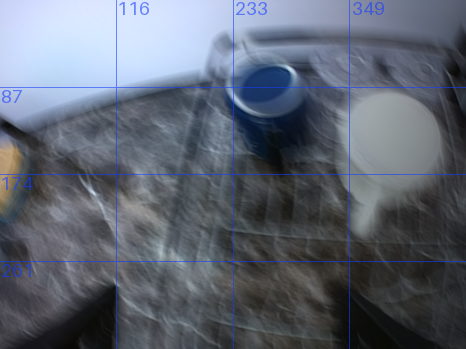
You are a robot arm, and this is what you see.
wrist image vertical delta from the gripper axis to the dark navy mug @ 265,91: 6 cm up.
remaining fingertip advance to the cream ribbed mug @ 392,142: 11 cm.
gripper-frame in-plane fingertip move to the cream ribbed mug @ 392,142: 14 cm right / 4 cm up.
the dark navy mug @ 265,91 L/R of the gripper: Right.
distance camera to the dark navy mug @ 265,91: 23 cm.
